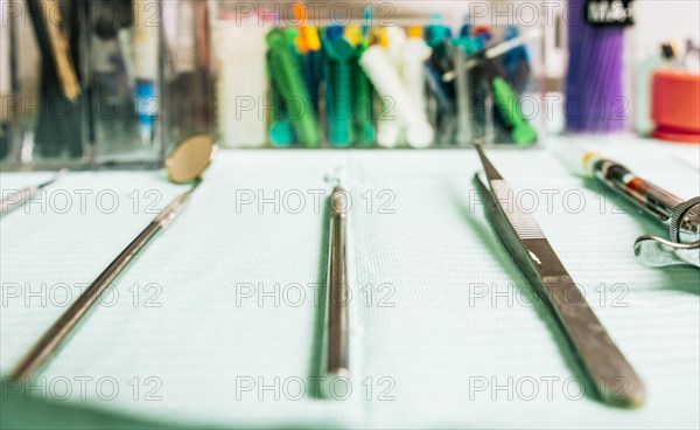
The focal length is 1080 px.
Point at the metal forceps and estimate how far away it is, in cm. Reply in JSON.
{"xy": [560, 292], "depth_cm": 32.6}
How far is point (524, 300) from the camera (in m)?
0.333
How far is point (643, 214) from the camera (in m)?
0.422
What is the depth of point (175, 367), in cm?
29.6
